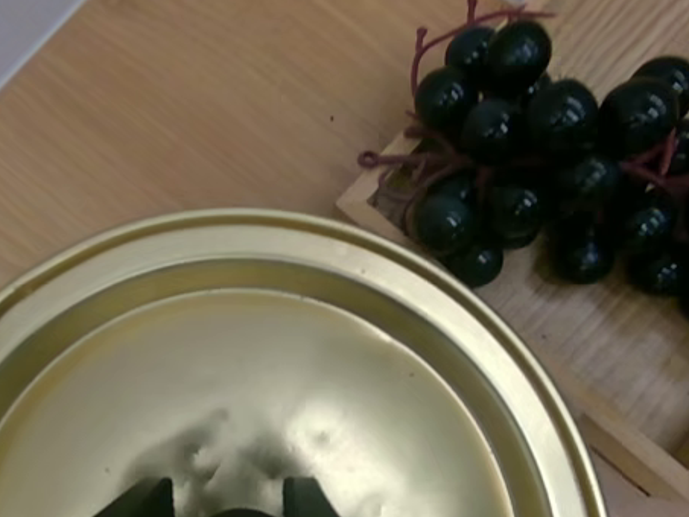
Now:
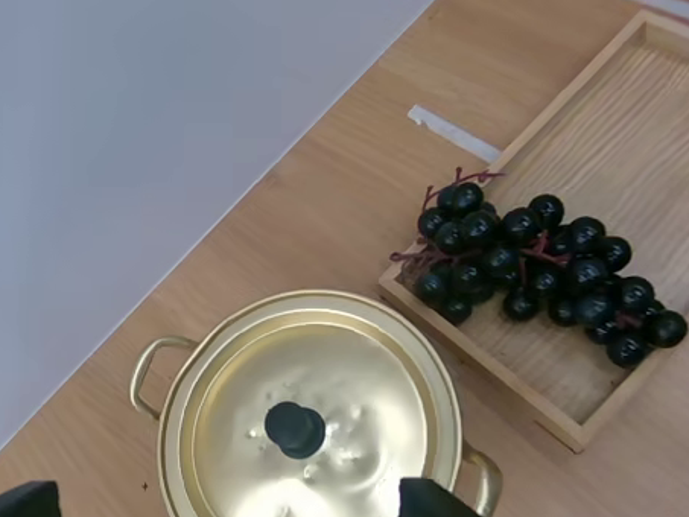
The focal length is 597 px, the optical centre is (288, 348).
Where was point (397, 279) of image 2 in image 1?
[372, 201]
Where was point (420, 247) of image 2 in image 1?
[410, 143]
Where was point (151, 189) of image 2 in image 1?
out of view
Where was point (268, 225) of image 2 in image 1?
[114, 84]
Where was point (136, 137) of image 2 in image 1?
out of view
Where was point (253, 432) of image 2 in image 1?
out of view
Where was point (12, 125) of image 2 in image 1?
out of view
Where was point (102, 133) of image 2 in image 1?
out of view
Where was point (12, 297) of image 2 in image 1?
out of view
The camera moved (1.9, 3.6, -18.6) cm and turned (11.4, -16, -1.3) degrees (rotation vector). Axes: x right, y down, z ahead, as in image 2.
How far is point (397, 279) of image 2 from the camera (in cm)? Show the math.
In image 1: (372, 201)
Lens distortion: small
Corrected for the turn = (372, 201) rotated by (-11.4, 16, 1.3) degrees = (551, 320)
Disparity in x = 551 − 397 = 154 px
Pixels from centre = 551 − 288 = 263 px
Depth = (focal length × move right − pixels from centre × move ahead) / disparity = (597 × 1.9 − 263 × (-18.6)) / 154 = (1134.3 − (-4891.8)) / 154 = 6026.1 / 154 = 39.1 cm
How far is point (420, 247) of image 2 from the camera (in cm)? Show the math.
In image 1: (410, 143)
Lens distortion: small
Corrected for the turn = (410, 143) rotated by (-11.4, 16, 1.3) degrees = (592, 260)
Disparity in x = 592 − 420 = 172 px
Pixels from centre = 592 − 288 = 304 px
Depth = (focal length × move right − pixels from centre × move ahead) / disparity = (597 × 1.9 − 304 × (-18.6)) / 172 = (1134.3 − (-5654.4)) / 172 = 6788.7 / 172 = 39.5 cm
